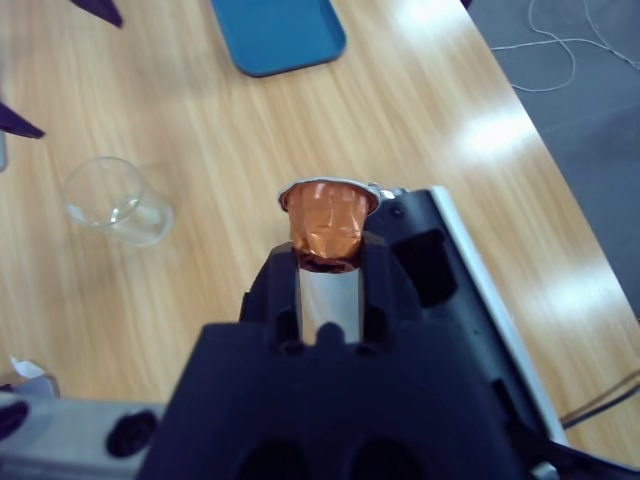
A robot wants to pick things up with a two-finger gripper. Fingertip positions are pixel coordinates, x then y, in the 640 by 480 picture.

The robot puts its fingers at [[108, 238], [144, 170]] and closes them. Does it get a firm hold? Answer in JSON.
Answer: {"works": true}

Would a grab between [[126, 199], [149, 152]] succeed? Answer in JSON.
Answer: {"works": true}

